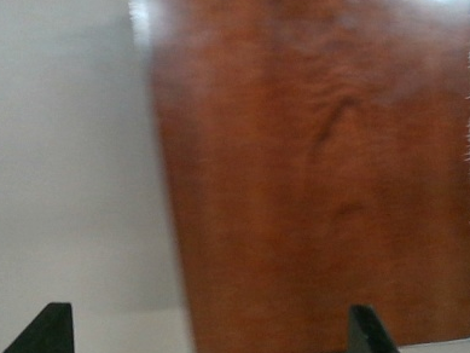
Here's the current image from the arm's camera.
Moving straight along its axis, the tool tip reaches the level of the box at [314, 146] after 22 cm.
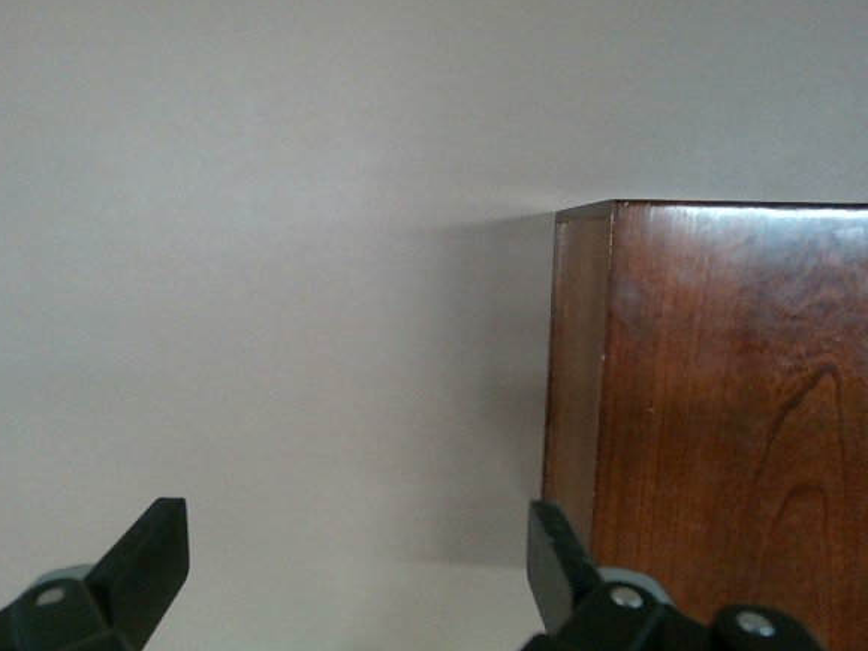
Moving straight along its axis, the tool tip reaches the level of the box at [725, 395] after 25 cm.
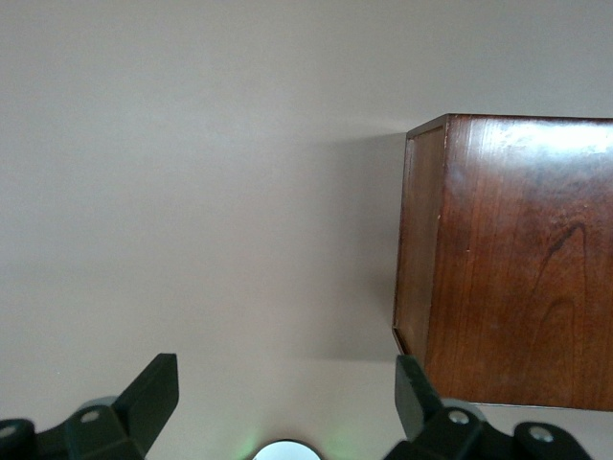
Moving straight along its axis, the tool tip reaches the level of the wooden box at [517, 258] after 26 cm.
